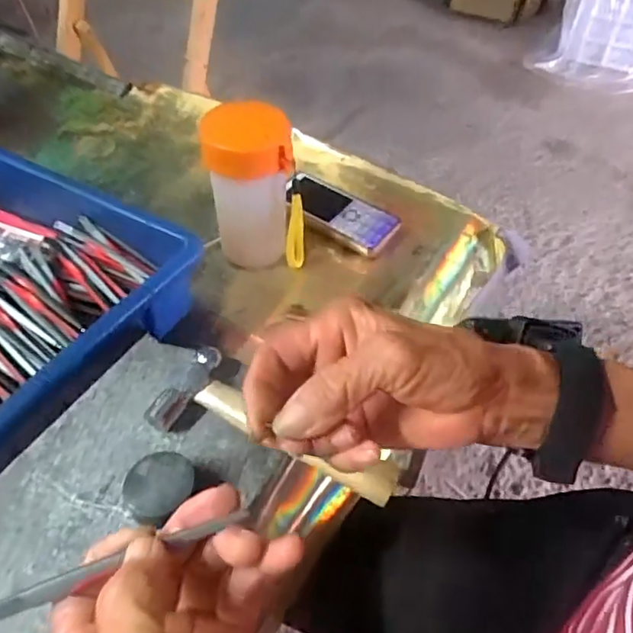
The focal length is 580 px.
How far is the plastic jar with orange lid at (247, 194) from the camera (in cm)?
49.5
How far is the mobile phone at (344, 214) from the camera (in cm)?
57.0
